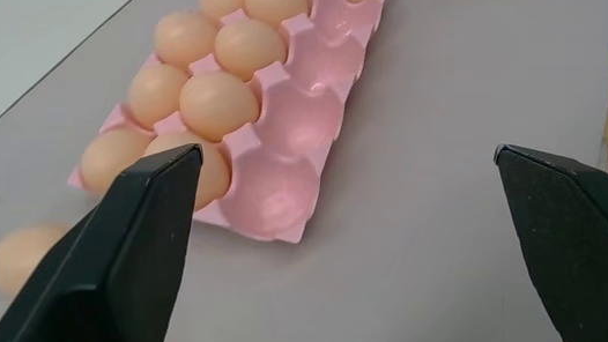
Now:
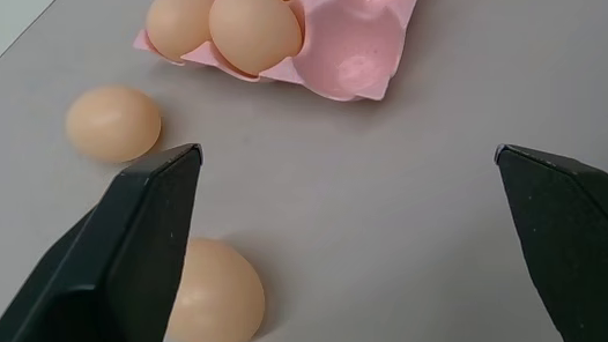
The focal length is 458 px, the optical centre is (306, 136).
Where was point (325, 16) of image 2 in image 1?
[250, 161]
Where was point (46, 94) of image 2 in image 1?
out of view
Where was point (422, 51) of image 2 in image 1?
[337, 190]
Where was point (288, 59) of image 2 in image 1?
[215, 201]
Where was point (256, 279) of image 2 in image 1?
out of view
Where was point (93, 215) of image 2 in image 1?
on the gripper
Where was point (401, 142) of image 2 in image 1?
[318, 279]
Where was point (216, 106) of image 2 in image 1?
hidden
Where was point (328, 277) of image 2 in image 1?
out of view
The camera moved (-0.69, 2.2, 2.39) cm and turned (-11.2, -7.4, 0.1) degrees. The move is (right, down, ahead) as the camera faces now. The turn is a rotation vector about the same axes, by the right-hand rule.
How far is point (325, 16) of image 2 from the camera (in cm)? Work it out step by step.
Match in image 1: (250, 161)
Lens distortion: small
Corrected for the turn = (250, 161) rotated by (11.2, 7.4, -0.1) degrees = (309, 71)
Shift in y = 71 − 16 = 55 px
Pixels from centre = 71 − 136 = -65 px
Depth = (focal length × move down − pixels from centre × move ahead) / shift = (458 × 2.2 − (-65) × 2.39) / 55 = (1007.6 − (-155.35)) / 55 = 1162.95 / 55 = 21.1 cm
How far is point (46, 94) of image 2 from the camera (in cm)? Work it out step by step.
Match in image 1: out of view, so can't triangulate
Depth by eye ≈ 27.3 cm
